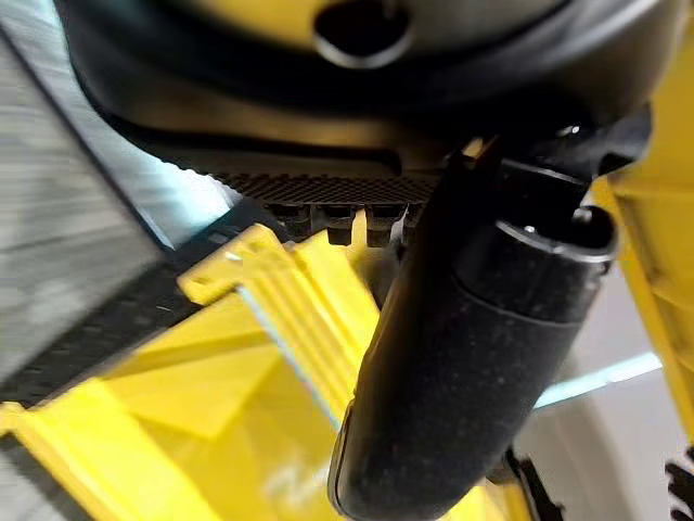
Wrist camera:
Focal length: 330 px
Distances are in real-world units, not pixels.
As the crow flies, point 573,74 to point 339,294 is 26 centimeters.
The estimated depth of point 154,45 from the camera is 4 centimeters.
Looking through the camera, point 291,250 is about 26 centimeters away.
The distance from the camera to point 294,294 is 26 centimeters.
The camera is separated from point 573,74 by 4 centimeters.
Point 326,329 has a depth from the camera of 26 centimeters.
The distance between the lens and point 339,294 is 29 centimeters.
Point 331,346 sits 26 centimeters from the camera.
